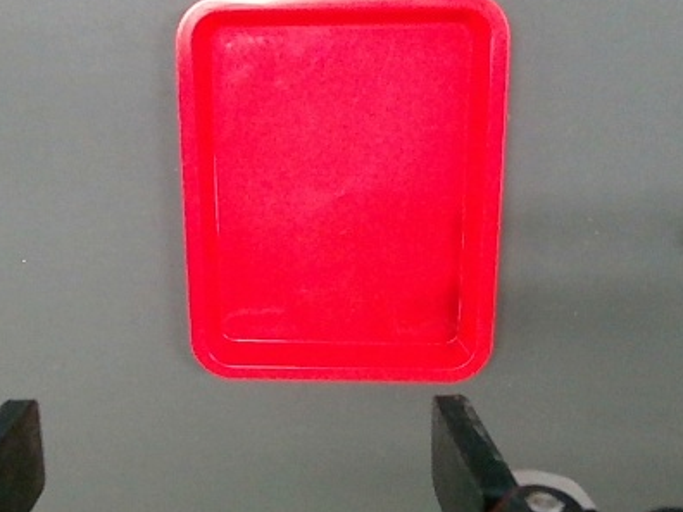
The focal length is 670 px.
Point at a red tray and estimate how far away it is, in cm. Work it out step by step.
Pixel: (342, 116)
Edges: (183, 186), (501, 186)
Span in pixels = 501 - 183 = 318 px
Physical span ≈ 26.8 cm
Distance = focal length * physical span / span in pixels = 670 * 26.8 / 318 = 56.5 cm
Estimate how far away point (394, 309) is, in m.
0.605
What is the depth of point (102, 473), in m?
0.666
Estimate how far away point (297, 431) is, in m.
0.639
